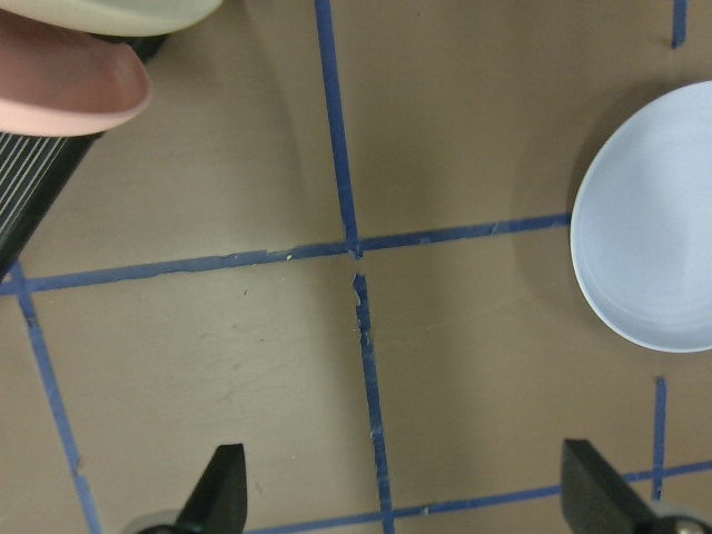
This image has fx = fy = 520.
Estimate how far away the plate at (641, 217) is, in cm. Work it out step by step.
Real size ≈ 17.2 cm
Edges: (641, 109), (641, 345)
Apparent size = 345 - 109 = 236 px
Depth = focal length × real size / apparent size = 520 × 17.2 / 236 = 37.9 cm
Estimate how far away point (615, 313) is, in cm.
39.1
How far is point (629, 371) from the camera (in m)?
0.425
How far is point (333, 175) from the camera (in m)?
0.364
